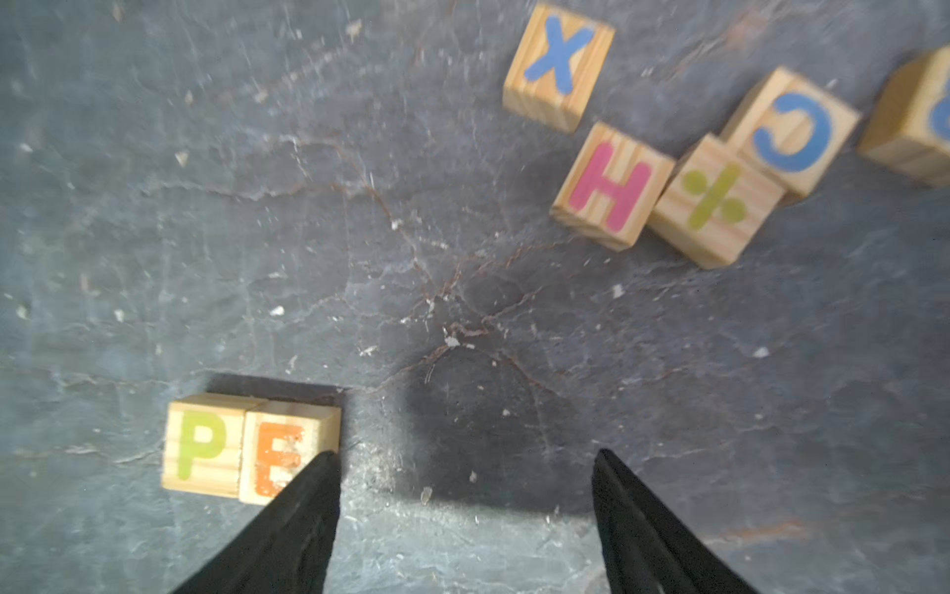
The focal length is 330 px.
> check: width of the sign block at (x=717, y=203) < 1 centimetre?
No
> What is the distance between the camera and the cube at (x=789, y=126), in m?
~0.110 metres
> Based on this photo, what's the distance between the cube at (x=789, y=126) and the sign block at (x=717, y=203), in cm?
~3.4 centimetres
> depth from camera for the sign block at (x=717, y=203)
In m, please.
~0.110 metres
